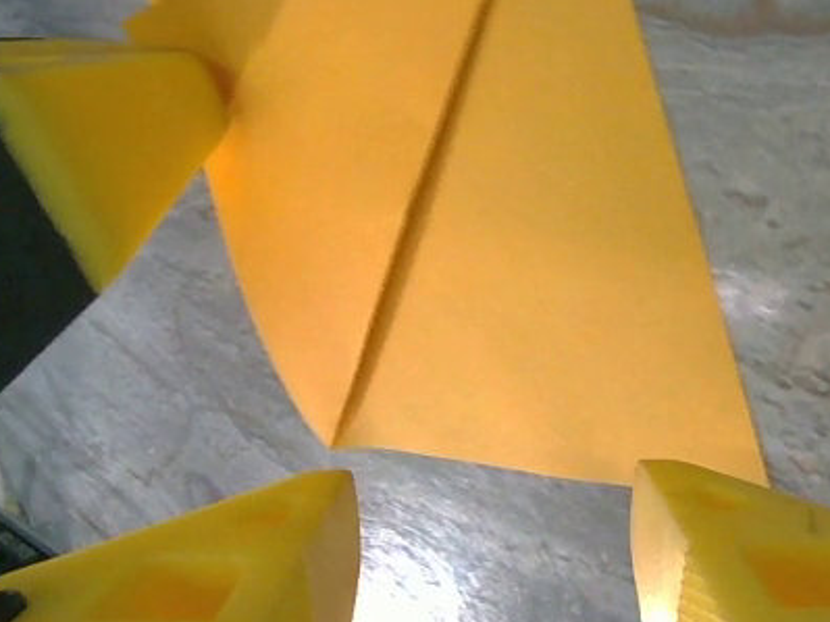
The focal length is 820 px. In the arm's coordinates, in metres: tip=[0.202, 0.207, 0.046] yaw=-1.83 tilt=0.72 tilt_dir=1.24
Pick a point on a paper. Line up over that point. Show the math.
Paper: at (454, 206)
Where the gripper would land: (642, 377)
Offset right in the image ≈ -0.035 m
Offset up in the image ≈ 0.019 m
Image right, in the arm's axes = (cos(yaw), sin(yaw)) = (cos(-1.83), sin(-1.83)) = (-0.256, -0.967)
Image up, in the arm's axes = (-sin(yaw), cos(yaw)) = (0.967, -0.256)
Move = offset right * image right + offset up * image up = -0.035 * (-0.256, -0.967) + 0.019 * (0.967, -0.256) = (0.027, 0.029) m
New position = tip + move = (0.202, 0.207) + (0.027, 0.029) = (0.229, 0.236) m
Distance to move = sqrt(0.027^2 + 0.029^2) = 0.040 m
Lined up already (within 0.02 m)? 0.040 >= 0.02, so no
